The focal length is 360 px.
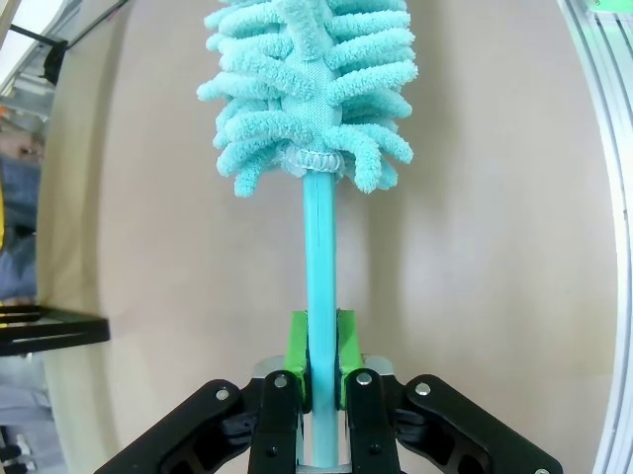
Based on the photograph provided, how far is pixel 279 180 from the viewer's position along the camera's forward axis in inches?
9.06

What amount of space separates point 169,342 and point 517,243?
25.6 centimetres

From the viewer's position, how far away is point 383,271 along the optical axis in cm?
20.1

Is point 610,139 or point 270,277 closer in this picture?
point 610,139

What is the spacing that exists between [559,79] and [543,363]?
164 millimetres

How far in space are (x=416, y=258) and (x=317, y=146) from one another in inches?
4.00

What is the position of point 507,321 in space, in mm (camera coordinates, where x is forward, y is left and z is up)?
(172, -99, -36)

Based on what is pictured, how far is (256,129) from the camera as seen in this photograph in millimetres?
109

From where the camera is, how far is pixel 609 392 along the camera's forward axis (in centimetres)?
14.3

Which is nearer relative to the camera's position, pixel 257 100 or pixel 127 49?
pixel 257 100

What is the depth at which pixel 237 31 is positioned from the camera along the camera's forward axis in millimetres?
111

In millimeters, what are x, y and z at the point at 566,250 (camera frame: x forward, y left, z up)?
(160, -129, 2)

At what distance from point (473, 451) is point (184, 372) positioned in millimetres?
236

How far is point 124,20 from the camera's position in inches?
13.24

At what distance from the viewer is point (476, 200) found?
0.182 m

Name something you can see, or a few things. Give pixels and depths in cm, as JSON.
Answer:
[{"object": "turquoise fluffy duster", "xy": [312, 88], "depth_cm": 10.9}]

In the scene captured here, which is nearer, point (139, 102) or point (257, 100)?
point (257, 100)

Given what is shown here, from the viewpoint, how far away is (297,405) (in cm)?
9.5
